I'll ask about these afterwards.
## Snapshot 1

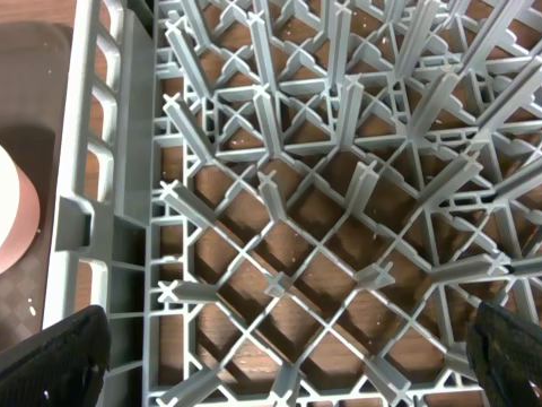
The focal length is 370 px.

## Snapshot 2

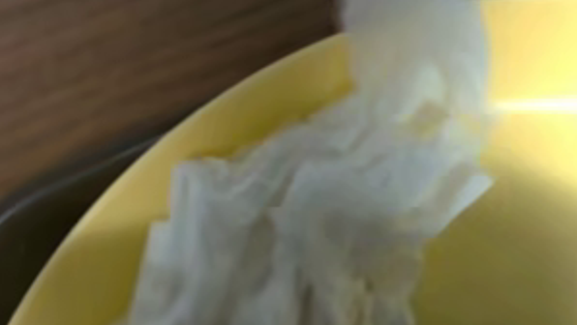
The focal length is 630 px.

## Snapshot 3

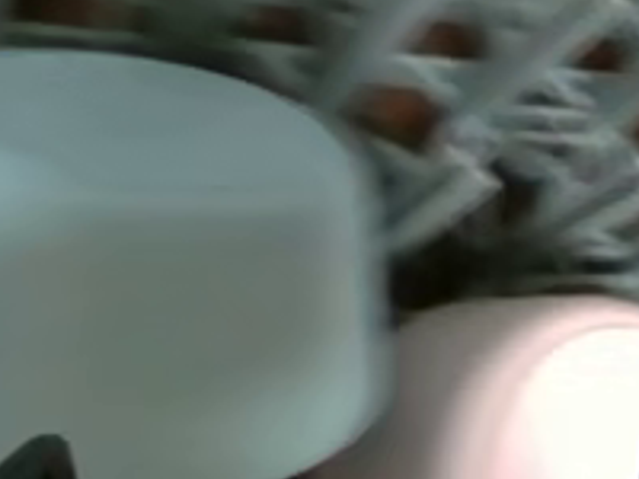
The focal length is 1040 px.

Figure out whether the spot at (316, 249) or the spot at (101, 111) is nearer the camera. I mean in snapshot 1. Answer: spot at (316, 249)
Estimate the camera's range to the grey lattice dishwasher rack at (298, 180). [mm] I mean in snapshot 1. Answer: 283
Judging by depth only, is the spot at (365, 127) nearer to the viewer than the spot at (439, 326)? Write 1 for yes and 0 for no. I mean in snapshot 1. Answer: 0
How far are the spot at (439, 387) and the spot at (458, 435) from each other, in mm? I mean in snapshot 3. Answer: 12
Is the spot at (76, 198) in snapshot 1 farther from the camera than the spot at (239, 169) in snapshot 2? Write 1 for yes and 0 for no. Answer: 1
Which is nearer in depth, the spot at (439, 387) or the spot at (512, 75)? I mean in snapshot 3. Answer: spot at (439, 387)
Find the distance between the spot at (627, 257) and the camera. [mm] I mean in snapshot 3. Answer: 336
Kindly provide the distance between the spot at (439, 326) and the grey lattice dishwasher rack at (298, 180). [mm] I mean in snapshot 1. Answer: 142
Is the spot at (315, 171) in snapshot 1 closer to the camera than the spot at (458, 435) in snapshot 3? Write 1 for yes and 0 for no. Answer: 0
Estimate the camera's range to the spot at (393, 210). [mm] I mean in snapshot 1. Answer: 270
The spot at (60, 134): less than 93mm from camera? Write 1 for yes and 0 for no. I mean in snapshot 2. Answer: 0
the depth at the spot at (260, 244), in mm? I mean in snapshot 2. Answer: 93
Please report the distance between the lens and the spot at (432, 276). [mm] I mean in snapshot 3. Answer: 316
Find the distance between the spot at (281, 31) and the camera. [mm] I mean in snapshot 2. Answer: 133
